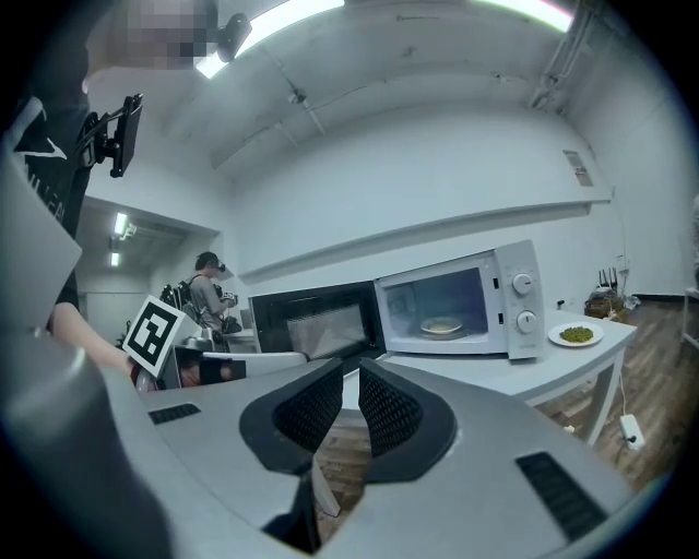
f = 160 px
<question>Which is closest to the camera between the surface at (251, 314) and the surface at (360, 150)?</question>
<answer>The surface at (251, 314).</answer>
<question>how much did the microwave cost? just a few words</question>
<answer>can't tell from the photo</answer>
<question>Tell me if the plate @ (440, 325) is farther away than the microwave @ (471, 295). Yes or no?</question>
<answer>No.</answer>
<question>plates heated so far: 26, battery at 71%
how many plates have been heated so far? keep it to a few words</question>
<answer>26 plates</answer>
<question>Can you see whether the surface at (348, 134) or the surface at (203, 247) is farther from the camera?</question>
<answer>The surface at (203, 247).</answer>
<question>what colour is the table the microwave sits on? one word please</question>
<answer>white</answer>
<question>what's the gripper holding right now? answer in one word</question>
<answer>nothing</answer>
